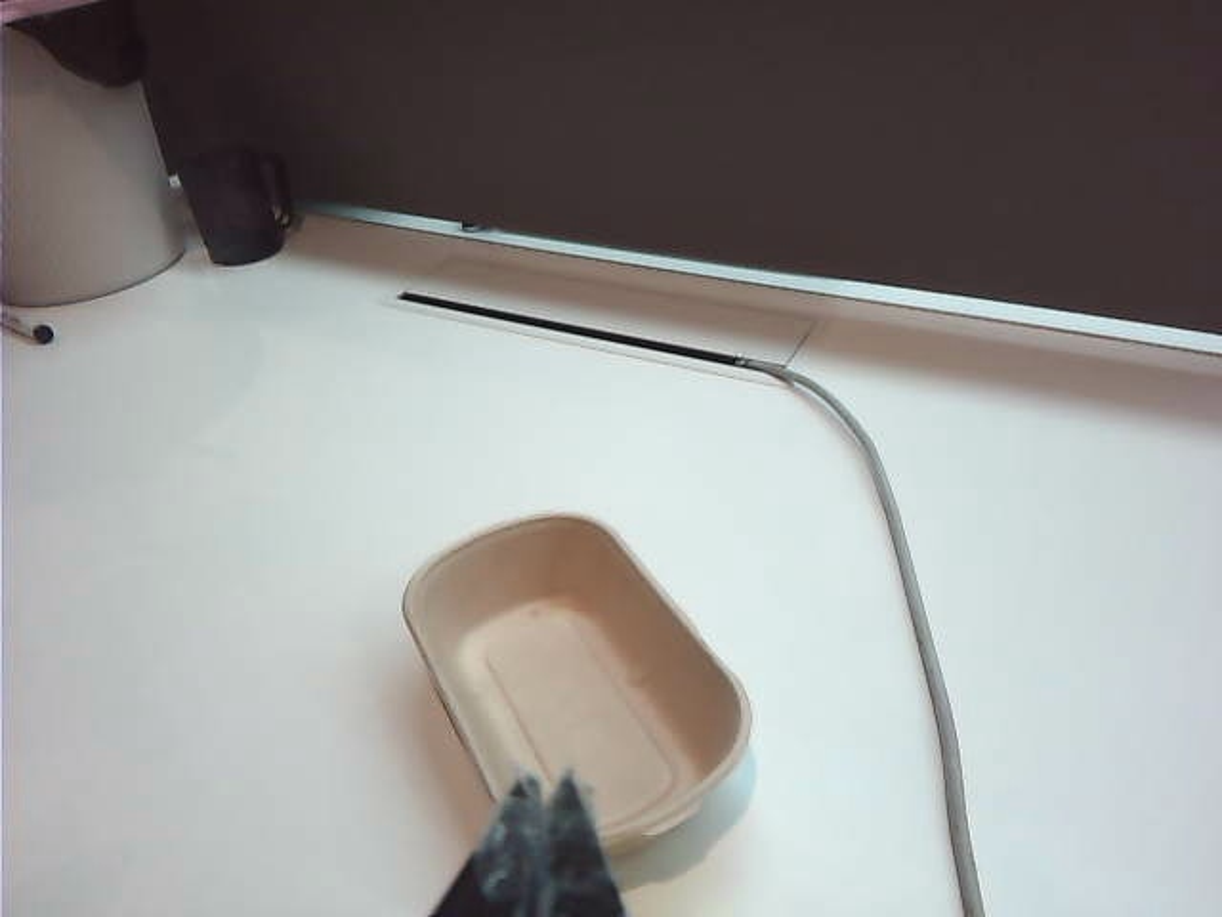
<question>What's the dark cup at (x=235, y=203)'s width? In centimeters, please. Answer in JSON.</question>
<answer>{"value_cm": 9.4}</answer>
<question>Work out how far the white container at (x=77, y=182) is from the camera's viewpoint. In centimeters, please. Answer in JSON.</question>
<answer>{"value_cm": 79.2}</answer>
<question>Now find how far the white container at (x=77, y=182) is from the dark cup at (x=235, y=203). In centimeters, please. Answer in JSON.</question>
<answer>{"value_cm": 13.3}</answer>
